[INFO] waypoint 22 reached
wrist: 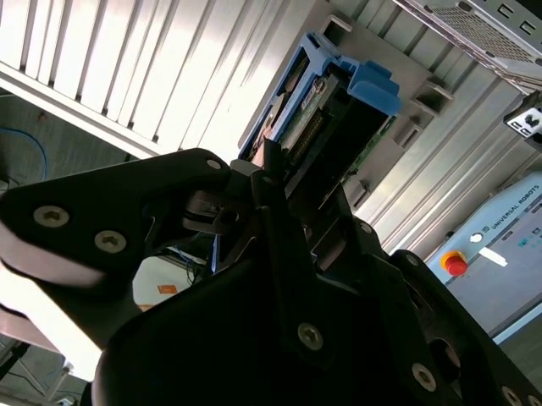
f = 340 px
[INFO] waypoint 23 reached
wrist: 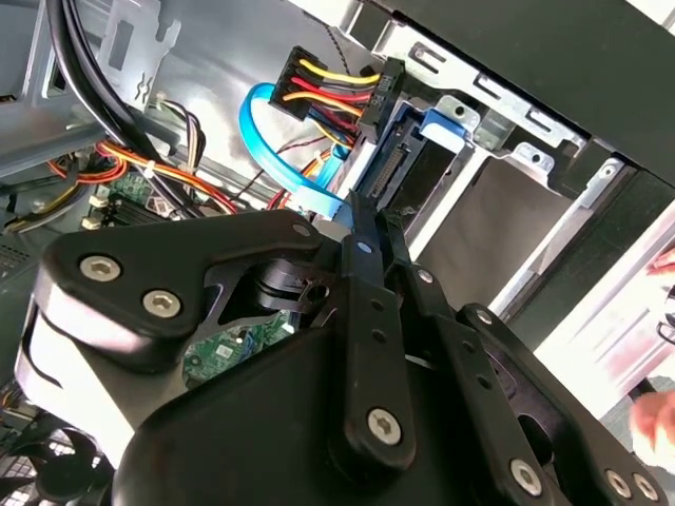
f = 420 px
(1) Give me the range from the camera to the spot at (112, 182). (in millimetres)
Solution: Around 314 mm.
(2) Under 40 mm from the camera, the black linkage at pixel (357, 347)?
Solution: No.
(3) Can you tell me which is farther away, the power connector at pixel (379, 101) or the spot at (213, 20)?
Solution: The spot at (213, 20).
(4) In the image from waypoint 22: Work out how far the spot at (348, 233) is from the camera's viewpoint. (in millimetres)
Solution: Around 124 mm.
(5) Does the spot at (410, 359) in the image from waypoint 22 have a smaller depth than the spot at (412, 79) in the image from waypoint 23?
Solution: Yes.
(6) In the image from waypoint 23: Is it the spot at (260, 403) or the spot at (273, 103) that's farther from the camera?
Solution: The spot at (273, 103).
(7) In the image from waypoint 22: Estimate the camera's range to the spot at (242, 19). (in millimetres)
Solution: Around 406 mm.
